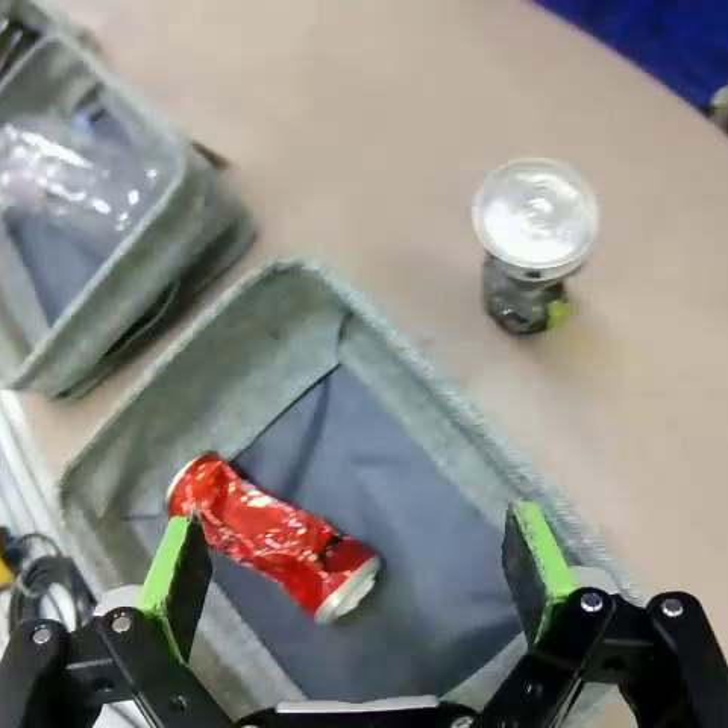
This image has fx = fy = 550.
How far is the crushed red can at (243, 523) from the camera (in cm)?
31.5
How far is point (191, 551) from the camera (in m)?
0.13
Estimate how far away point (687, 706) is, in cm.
6.8
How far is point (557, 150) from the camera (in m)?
0.36
